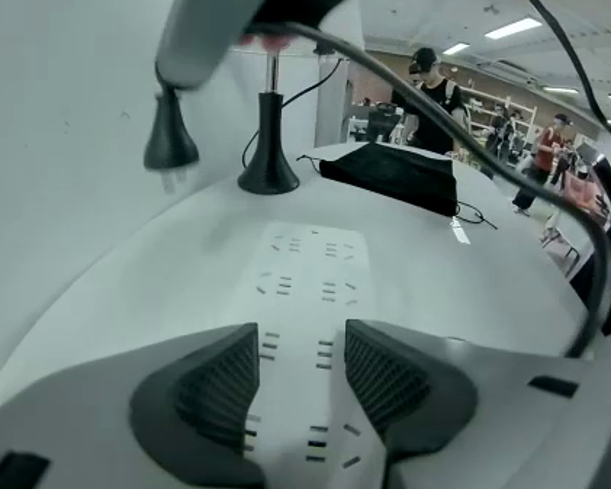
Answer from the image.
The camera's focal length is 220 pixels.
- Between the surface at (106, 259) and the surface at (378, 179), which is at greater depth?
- the surface at (378, 179)
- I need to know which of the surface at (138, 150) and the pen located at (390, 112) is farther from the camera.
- I'd need a view that shows the pen, and this one doesn't.
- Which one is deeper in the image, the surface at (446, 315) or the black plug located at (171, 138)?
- the surface at (446, 315)
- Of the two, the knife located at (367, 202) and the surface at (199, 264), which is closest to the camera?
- I don't see the knife anywhere in the frame.
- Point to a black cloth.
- (399, 174)
